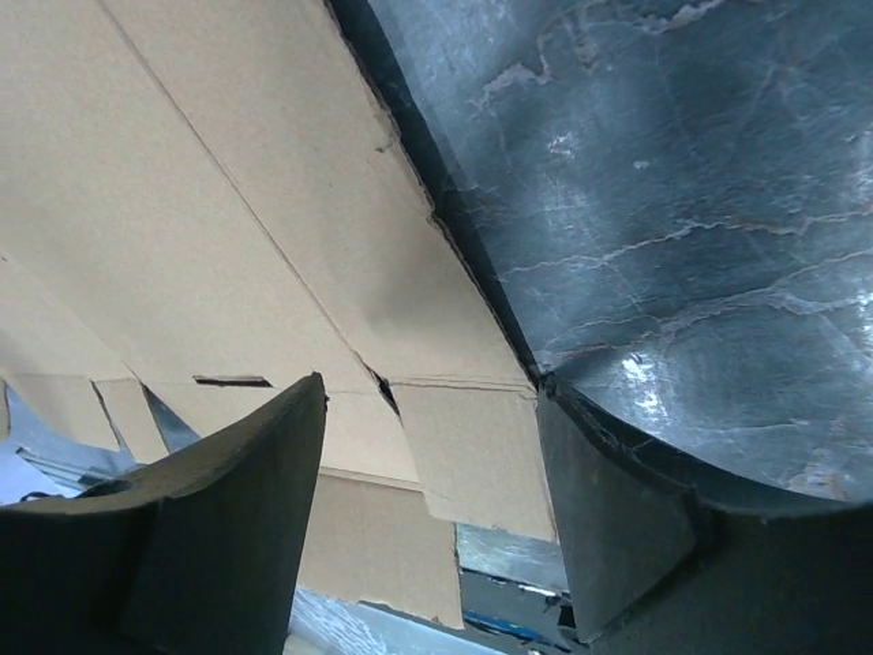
Operator: How much distance separates the camera from the cardboard strip located at [64, 401]? (Unit: cm) Roughly is fine. Spell it out.
Robot: thirty-eight centimetres
Operator: how far is the cardboard strip located at [64, 401] off the gripper centerline, left or right? (Unit: cm) Roughly is fine. Spell it out.
Robot: twenty-six centimetres to the left
